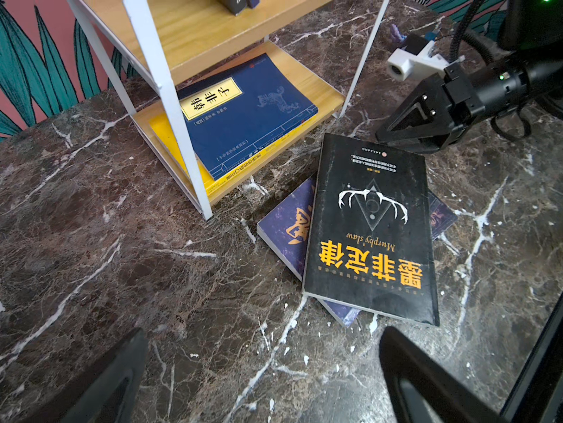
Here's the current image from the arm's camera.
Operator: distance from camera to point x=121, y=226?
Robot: approx. 31.6 cm
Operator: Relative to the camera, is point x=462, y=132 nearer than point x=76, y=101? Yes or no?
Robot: yes
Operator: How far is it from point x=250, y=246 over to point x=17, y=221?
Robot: approx. 33.4 cm
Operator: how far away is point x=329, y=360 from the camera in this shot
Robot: approx. 27.7 cm
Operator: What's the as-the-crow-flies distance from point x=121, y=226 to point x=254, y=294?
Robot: approx. 20.7 cm
